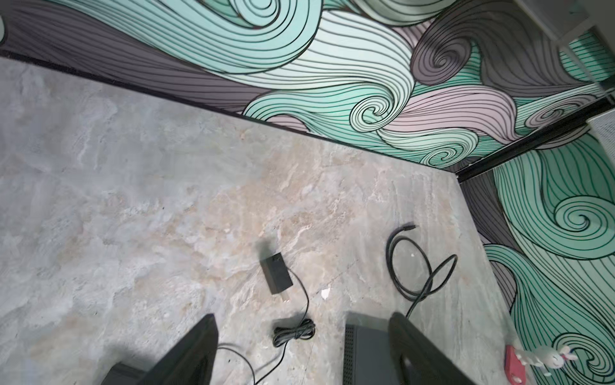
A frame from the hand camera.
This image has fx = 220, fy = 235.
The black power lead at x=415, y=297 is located 44.8 centimeters from the end effector's fingertips.
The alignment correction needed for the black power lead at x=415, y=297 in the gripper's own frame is 23.8 centimeters right and 28.6 centimeters down.
